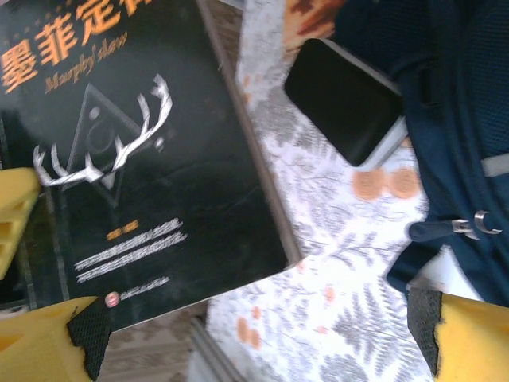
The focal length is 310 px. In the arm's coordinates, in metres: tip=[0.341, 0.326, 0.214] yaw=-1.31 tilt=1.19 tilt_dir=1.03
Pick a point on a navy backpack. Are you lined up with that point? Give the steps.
Navy backpack: at (442, 49)
Where the gripper would land if lowered vertically: (506, 293)
Gap right in the image ≈ 0.005 m, ignoring height (the point only appears left of the landing spot because of the viewpoint)
Gap up in the image ≈ 0.149 m
Image right, in the arm's axes = (cos(yaw), sin(yaw)) = (cos(-1.31), sin(-1.31)) = (0.258, -0.966)
Image up, in the arm's axes = (-sin(yaw), cos(yaw)) = (0.966, 0.258)
Move = gap right × image right + gap up × image up = 0.005 × (0.258, -0.966) + 0.149 × (0.966, 0.258) = (0.145, 0.034) m
Target = tip + move = (0.341, 0.326) + (0.145, 0.034) = (0.486, 0.360) m
Distance to move = √(0.145² + 0.034²) = 0.149 m
Lined up (within 0.02 m)? 0.149 ≥ 0.02, so no
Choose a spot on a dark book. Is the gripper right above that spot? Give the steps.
Dark book: at (157, 216)
Where the gripper would land if lowered vertically: (506, 293)
Gap right in the image ≈ -0.052 m
Gap up in the image ≈ 0.037 m
Image right, in the arm's axes = (cos(yaw), sin(yaw)) = (cos(-1.31), sin(-1.31)) = (0.258, -0.966)
Image up, in the arm's axes = (-sin(yaw), cos(yaw)) = (0.966, 0.258)
Move = gap right × image right + gap up × image up = -0.052 × (0.258, -0.966) + 0.037 × (0.966, 0.258) = (0.022, 0.060) m
Target = tip + move = (0.341, 0.326) + (0.022, 0.060) = (0.363, 0.386) m
Distance to move = √(0.022² + 0.060²) = 0.064 m
Lined up (within 0.02 m)? 0.064 ≥ 0.02, so no
